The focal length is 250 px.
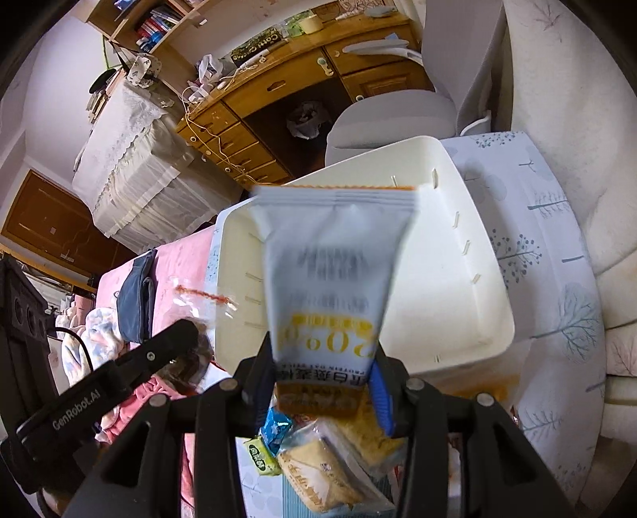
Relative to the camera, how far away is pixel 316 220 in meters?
0.078

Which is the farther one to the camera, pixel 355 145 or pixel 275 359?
pixel 355 145

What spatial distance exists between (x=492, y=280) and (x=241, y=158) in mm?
1334

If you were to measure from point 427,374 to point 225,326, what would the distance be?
0.245m

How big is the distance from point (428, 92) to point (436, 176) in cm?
64.6

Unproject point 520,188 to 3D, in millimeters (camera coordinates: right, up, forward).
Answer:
(286, 122, 243)

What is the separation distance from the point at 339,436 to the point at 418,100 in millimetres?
918

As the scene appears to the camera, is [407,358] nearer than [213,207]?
Yes

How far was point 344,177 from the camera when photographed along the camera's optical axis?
301mm

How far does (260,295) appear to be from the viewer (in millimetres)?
371

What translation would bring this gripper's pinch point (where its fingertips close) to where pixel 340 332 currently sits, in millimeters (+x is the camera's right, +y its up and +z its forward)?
(7, 14, -38)

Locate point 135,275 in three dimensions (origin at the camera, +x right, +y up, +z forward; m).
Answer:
(-0.804, -0.005, 0.842)

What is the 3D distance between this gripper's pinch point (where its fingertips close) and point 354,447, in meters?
0.174

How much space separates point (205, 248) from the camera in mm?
718

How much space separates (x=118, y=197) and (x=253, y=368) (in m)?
1.922

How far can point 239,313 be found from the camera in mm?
324

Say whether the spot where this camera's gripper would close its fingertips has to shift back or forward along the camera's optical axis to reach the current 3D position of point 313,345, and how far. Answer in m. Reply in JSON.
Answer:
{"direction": "back", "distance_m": 0.035}

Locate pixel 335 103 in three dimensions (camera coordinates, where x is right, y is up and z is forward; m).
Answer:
(0.102, 1.078, 1.258)

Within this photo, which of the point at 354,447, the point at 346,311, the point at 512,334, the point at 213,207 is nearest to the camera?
the point at 346,311

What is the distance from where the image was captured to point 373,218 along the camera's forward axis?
0.075 meters

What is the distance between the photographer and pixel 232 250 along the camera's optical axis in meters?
0.345

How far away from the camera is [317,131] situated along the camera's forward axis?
130.6cm

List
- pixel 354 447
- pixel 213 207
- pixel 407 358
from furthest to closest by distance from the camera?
pixel 213 207
pixel 407 358
pixel 354 447

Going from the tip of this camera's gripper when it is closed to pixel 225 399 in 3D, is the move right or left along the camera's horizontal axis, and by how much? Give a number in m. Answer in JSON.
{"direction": "left", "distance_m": 0.032}

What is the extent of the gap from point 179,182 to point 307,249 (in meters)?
1.494

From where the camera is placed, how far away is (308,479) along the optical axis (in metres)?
0.223

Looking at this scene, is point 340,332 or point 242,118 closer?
point 340,332
